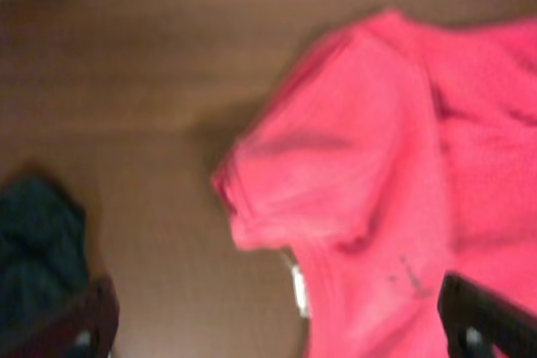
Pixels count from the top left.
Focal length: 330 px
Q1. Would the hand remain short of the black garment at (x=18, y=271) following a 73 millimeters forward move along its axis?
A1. Yes.

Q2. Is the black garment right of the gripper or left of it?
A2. Confirmed: left.

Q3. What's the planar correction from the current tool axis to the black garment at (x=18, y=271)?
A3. It's 220 millimeters to the left and 123 millimeters down.

